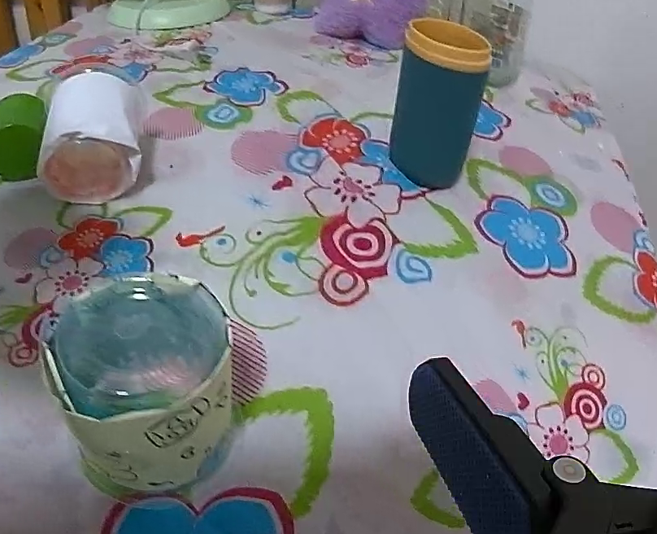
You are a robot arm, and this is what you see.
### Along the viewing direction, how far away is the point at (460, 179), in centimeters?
38 cm

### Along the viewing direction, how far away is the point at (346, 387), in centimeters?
24 cm

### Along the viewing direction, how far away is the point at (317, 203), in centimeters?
33 cm

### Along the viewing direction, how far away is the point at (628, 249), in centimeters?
35 cm

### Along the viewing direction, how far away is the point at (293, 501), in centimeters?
19 cm

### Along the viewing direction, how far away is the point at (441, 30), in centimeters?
33 cm

